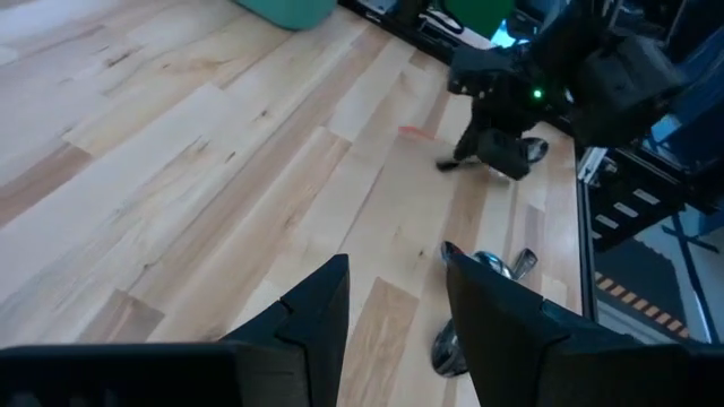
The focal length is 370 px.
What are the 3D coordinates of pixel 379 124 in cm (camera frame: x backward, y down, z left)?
(-47.3, -10.6, -1.8)

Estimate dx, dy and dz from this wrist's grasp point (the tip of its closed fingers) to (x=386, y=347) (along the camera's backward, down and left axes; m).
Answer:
(-0.197, 0.099, -0.007)

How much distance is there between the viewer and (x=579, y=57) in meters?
0.327

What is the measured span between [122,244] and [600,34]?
1.393 ft

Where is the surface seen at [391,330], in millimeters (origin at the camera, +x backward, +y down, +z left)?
(-317, 107, -23)

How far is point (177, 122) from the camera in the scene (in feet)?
1.196

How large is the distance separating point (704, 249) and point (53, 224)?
3.079m

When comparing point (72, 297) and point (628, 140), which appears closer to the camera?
point (72, 297)

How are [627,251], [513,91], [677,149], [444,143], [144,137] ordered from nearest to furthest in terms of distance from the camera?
[144,137] → [513,91] → [444,143] → [627,251] → [677,149]

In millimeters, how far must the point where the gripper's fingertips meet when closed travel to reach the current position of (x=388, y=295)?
235

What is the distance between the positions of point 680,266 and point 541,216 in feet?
7.321

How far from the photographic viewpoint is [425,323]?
0.332 meters

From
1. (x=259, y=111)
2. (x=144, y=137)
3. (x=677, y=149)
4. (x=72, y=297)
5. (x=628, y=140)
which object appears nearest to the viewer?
(x=72, y=297)

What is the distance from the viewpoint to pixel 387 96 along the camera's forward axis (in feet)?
1.693

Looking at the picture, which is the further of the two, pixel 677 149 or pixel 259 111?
pixel 677 149

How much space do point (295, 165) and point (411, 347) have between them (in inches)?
8.34

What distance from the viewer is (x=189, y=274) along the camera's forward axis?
286mm

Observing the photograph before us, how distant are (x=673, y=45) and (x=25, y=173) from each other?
0.758m

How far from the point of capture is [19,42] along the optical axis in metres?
0.355

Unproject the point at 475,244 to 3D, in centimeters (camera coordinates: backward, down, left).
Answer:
(-41.0, 4.2, -12.3)

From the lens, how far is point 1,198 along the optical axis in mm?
270

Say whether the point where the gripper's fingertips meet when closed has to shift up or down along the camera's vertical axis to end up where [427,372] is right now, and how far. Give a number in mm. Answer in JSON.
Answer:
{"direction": "down", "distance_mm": 120}

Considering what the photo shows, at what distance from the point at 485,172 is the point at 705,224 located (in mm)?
2865

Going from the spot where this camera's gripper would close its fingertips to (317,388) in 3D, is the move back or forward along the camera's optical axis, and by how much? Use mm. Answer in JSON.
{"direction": "back", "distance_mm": 43}

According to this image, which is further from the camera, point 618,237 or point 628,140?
point 618,237

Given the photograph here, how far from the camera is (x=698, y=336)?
1754 mm

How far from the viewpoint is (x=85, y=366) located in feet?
0.115
